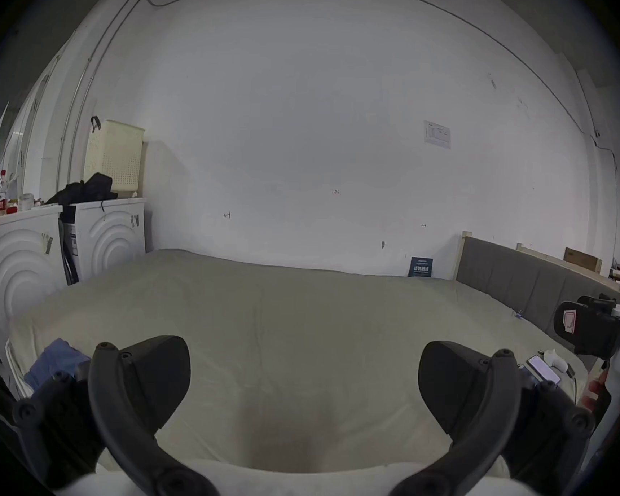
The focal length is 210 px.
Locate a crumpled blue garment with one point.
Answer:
(56, 360)

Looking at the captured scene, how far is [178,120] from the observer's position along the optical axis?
3.380 ft

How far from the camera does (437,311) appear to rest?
73.2 centimetres

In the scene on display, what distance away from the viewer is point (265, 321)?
23.24 inches

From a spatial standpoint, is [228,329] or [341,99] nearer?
[228,329]

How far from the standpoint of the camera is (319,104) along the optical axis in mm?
1034

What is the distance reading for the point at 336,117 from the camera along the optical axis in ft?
3.46

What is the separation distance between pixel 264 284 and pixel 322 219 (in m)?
0.53

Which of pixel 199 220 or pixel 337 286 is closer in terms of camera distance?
pixel 337 286

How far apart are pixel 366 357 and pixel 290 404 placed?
240mm

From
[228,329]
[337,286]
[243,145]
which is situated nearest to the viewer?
[228,329]

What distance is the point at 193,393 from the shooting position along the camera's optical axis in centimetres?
28.8

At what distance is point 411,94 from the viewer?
1007 mm

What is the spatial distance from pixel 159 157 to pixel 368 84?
1488mm

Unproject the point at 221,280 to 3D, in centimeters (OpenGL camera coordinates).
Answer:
(-38.7, -14.4, -83.7)

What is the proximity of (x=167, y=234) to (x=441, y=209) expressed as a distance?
187.9cm

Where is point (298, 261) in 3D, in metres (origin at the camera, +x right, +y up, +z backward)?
(-0.072, -0.083, -1.230)

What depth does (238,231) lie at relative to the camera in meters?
1.20
